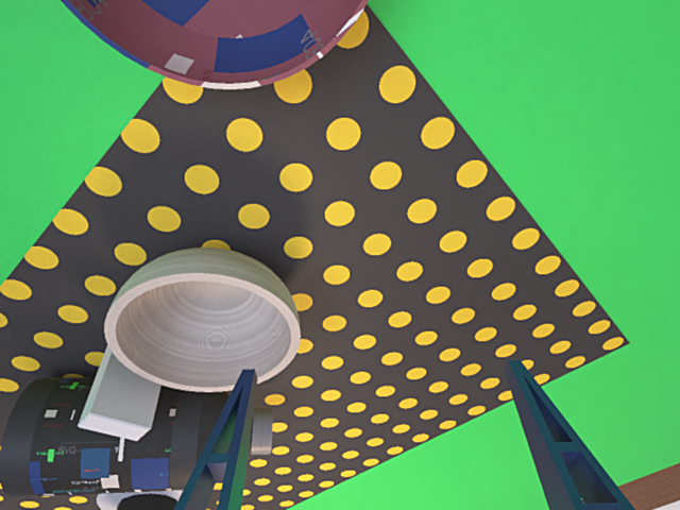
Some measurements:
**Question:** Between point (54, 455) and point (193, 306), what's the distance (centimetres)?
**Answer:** 11 centimetres

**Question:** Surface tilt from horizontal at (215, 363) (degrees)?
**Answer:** 74 degrees

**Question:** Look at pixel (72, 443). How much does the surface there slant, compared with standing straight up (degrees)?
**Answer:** 36 degrees

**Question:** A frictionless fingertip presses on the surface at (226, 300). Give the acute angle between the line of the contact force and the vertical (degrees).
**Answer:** 0 degrees

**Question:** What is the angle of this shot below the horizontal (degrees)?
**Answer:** 48 degrees

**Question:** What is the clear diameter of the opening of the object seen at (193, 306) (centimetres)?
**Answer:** 9 centimetres

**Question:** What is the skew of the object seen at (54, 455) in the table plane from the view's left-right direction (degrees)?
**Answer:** 10 degrees

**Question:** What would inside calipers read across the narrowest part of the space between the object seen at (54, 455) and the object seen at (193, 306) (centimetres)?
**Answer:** 3 centimetres

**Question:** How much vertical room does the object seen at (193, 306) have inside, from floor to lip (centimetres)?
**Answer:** 4 centimetres

